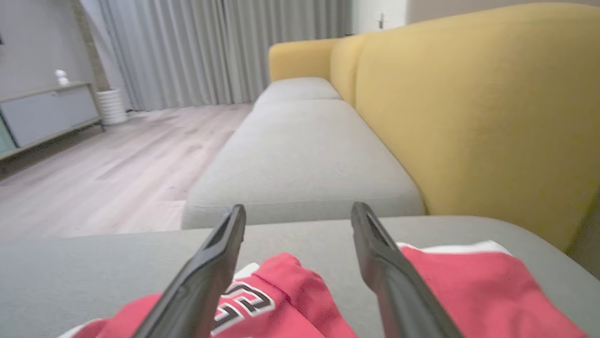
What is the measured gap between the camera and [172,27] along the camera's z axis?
127.51 inches

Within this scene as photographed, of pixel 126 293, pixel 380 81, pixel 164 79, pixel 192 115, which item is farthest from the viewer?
pixel 164 79

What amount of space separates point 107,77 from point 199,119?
4.239ft

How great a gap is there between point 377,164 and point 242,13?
3195 mm

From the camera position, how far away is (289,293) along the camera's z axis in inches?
8.97

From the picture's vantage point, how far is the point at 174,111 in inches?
132.41

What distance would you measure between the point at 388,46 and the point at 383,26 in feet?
3.762

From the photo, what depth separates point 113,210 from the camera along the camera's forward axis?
123.3 cm

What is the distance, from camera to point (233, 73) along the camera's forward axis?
3437 mm

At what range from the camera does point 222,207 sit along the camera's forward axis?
1.902 feet

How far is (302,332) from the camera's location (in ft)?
0.680

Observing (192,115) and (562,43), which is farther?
(192,115)

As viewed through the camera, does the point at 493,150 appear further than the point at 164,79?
No

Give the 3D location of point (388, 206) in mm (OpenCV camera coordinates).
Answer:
(194, 82, 585)

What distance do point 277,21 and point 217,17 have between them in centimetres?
70.1

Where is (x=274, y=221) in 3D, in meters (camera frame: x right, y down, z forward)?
(-0.056, 0.116, 0.575)

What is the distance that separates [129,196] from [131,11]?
2901mm

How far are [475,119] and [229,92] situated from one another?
3.409 m

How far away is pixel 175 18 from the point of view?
10.524 ft

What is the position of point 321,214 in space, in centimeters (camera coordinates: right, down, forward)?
(4.7, 9.9, 57.1)

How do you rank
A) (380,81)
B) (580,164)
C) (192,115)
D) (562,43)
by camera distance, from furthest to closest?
1. (192,115)
2. (380,81)
3. (580,164)
4. (562,43)

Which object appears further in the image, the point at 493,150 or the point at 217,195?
the point at 217,195

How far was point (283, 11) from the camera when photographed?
3185 mm
